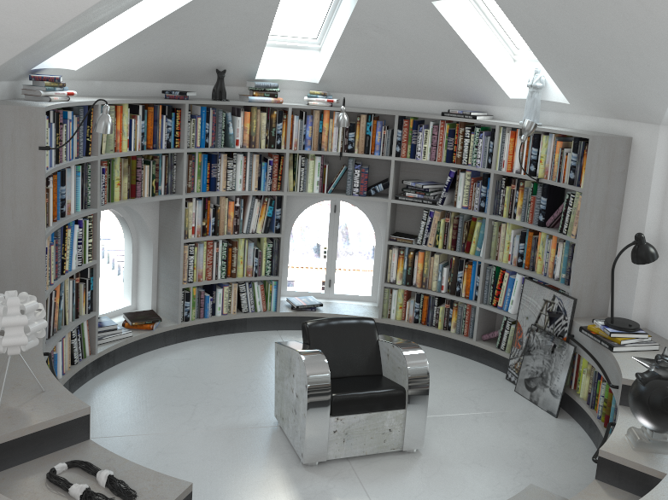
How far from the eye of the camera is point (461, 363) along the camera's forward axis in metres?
6.49

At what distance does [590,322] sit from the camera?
5.56 metres

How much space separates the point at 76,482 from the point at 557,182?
396 cm

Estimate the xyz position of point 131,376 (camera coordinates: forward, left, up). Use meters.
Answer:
(5.79, 1.52, -0.95)

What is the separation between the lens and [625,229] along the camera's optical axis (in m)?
5.53

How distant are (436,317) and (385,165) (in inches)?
57.6

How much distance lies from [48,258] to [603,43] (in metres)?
3.67

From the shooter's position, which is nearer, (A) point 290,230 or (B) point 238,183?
(B) point 238,183

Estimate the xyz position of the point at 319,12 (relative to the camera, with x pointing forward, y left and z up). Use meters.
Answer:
(18.89, 0.36, 6.03)

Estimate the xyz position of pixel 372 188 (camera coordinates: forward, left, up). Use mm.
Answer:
(6745, -348, 555)

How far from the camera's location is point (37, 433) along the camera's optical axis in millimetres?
3562

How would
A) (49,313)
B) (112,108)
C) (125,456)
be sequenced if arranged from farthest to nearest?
(112,108) → (49,313) → (125,456)

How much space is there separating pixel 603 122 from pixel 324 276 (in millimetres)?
27401

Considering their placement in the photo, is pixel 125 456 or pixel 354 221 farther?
pixel 354 221

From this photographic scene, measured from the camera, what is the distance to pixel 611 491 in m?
3.99

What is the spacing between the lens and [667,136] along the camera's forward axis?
5191 mm

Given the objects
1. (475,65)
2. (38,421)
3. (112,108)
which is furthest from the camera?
(475,65)

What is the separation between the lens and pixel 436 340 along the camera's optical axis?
6.78 m

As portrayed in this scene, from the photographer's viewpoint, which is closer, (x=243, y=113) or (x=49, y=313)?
(x=49, y=313)

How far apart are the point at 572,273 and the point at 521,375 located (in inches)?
36.8

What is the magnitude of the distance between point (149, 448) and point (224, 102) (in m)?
2.86

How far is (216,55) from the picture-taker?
6032 mm

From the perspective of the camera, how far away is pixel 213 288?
667 centimetres
